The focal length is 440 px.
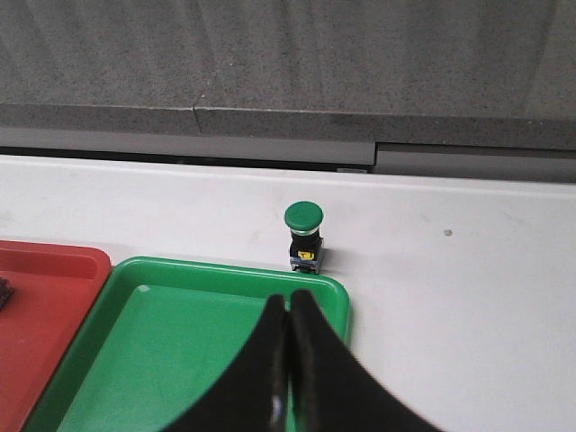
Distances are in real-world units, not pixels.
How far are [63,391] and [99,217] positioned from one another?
0.235 m

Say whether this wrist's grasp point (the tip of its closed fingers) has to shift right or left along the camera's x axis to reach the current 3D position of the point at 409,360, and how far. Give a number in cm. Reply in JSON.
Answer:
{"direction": "right", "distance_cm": 10.7}

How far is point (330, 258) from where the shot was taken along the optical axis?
1.584 feet

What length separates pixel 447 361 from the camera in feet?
1.290

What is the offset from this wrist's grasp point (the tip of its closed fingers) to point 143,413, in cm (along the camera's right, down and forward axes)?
(-12.4, 14.5, 26.5)

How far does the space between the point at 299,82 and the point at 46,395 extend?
0.429 meters

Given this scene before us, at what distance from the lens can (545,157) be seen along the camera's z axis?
51.6 cm

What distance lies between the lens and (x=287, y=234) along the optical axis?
1.685 feet

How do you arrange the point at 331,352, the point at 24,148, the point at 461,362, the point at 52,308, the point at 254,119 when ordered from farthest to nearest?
the point at 24,148
the point at 254,119
the point at 52,308
the point at 461,362
the point at 331,352

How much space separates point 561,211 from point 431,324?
0.217 metres

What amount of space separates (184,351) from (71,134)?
383 mm

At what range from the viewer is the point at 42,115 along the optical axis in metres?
0.601

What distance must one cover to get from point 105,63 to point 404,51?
1.396 feet

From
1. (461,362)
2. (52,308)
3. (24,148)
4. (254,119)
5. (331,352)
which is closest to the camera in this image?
(331,352)

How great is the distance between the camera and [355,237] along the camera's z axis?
502mm

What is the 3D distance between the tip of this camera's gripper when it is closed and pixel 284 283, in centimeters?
32.4

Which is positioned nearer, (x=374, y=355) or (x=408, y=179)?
(x=374, y=355)

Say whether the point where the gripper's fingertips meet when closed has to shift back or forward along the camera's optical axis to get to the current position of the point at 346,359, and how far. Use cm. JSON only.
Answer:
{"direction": "back", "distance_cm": 3.6}

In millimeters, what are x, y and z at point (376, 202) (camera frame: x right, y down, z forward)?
(111, -3, 537)

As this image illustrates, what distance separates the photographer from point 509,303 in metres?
0.427

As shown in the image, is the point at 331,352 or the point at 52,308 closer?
the point at 331,352

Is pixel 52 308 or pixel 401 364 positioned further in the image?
pixel 52 308

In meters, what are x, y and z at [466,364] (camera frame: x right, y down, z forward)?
(0.158, 0.138, 0.390)

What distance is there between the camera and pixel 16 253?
49.4cm

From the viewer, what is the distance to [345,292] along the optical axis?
421mm

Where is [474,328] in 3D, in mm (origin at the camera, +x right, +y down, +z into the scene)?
(175, 113, 413)

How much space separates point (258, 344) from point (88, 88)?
1.995 ft
